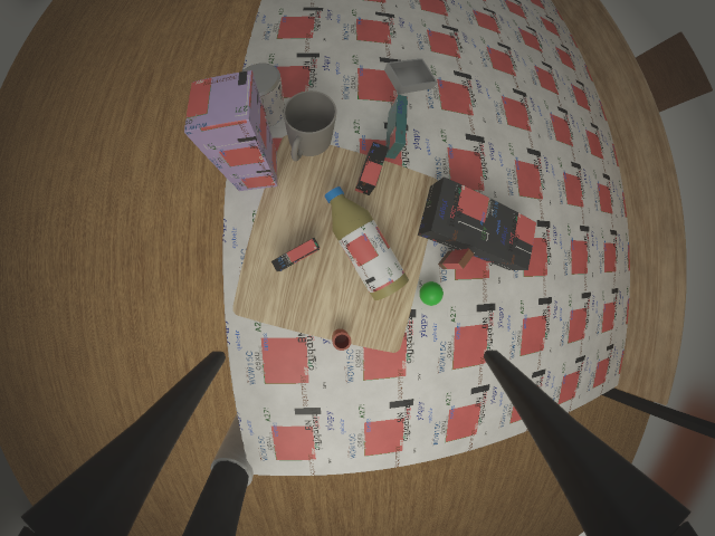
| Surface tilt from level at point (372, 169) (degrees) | 1° |
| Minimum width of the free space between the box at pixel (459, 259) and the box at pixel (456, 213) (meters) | 0.009m |
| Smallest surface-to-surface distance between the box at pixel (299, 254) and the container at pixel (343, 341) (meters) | 0.132m |
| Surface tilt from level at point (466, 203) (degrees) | 0° |
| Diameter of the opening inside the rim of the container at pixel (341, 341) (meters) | 0.024m |
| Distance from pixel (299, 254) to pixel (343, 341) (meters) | 0.171m |
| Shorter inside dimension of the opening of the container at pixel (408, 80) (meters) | 0.064m |
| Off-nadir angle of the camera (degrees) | 8° |
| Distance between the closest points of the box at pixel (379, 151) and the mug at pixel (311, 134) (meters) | 0.069m |
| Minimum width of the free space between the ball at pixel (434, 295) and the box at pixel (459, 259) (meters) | 0.032m |
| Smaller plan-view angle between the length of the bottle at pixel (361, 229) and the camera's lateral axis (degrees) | 59° |
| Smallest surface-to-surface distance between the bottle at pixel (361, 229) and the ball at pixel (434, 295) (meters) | 0.035m |
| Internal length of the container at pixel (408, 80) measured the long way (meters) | 0.080m |
